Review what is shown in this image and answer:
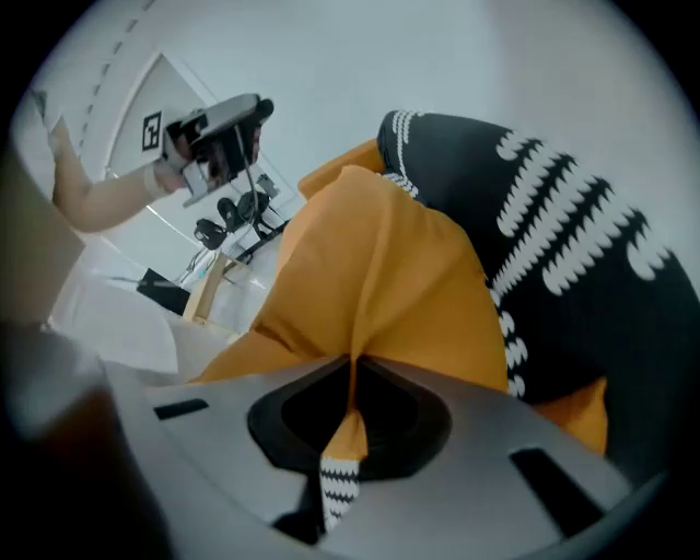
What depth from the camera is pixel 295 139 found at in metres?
1.088

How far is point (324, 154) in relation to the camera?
1229mm

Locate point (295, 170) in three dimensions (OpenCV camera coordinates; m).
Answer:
(-0.520, -0.956, 1.295)

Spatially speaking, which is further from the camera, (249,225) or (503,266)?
(249,225)

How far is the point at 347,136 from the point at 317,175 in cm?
66.8

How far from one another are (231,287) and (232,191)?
3.596 ft

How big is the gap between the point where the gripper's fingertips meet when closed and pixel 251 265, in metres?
2.072

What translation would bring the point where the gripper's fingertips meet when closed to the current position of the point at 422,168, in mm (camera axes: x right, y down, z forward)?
(244, -422, 381)

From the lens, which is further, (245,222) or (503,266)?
(245,222)

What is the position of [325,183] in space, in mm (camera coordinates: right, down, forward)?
(-164, -538, 876)

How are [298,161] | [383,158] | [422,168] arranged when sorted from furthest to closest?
[298,161] > [383,158] > [422,168]

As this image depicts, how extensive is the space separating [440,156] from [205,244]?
2371mm

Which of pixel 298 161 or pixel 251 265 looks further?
pixel 251 265

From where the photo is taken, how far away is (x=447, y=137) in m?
0.311

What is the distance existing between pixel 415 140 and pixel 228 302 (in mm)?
2173

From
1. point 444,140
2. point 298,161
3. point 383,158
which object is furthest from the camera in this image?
point 298,161

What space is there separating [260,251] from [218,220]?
0.657 metres

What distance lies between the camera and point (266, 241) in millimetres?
1811

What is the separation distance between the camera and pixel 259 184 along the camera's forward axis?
1.361 meters

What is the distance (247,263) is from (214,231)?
557 mm

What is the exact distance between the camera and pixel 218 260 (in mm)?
1281

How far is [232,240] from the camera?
168.7cm

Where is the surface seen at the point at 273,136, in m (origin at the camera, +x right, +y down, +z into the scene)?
(-0.649, -1.142, 1.030)

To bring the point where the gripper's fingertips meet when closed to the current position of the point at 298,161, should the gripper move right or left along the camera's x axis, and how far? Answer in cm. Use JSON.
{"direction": "left", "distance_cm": 47.9}

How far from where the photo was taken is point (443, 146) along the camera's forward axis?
339 mm

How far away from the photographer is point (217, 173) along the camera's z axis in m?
0.174
